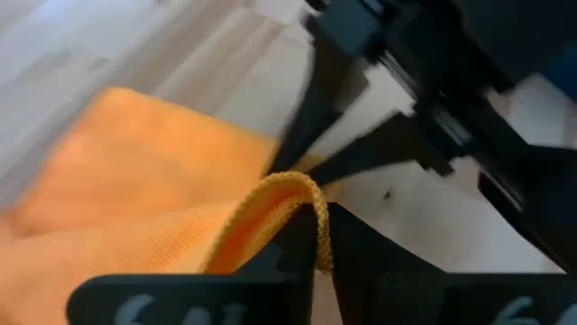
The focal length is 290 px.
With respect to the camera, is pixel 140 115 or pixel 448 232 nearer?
pixel 448 232

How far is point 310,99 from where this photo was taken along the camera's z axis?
12.9cm

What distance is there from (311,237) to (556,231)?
7.9 centimetres

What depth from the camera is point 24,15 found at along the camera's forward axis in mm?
222

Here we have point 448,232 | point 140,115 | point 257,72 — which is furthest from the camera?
point 257,72

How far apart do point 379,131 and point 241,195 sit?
0.085 m

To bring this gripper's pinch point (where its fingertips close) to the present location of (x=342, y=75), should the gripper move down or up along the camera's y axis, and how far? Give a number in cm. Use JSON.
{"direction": "up", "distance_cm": 5.5}

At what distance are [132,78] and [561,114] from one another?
1.004 ft

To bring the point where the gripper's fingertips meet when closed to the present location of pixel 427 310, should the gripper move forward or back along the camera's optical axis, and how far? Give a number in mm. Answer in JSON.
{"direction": "back", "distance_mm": 70}

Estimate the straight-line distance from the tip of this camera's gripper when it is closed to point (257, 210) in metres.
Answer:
0.027

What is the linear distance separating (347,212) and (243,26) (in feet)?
0.627

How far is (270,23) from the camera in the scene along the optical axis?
232 mm

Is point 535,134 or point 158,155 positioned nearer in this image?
point 158,155

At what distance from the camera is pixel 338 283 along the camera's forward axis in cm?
8.6

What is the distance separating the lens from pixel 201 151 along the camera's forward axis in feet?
0.582

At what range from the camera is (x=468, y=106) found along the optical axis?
0.103m

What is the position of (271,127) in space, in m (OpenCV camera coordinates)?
(-0.013, -0.025, 0.189)

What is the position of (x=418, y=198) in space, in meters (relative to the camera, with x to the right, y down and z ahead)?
(0.076, 0.019, 0.174)

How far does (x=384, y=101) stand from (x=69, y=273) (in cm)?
20.6

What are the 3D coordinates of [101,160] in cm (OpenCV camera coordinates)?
(-11.3, -0.3, 17.3)

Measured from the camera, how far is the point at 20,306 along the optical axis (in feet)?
0.435

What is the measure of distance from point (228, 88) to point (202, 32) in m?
0.061

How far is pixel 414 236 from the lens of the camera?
16.3cm

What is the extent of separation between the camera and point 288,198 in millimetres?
117

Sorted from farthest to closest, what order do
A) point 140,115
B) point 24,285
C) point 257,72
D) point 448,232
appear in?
1. point 257,72
2. point 140,115
3. point 448,232
4. point 24,285

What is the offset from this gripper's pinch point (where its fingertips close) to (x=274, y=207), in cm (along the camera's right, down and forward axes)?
(-1.7, -0.2, 1.1)
